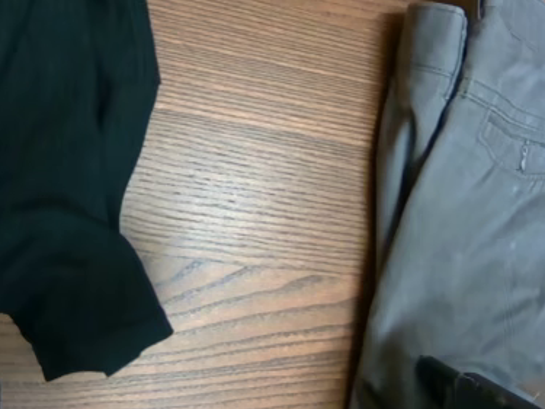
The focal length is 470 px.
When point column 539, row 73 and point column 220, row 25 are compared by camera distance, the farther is point column 539, row 73.
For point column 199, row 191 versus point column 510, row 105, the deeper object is point column 510, row 105.
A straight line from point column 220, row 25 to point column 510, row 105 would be twenty-one centimetres long.
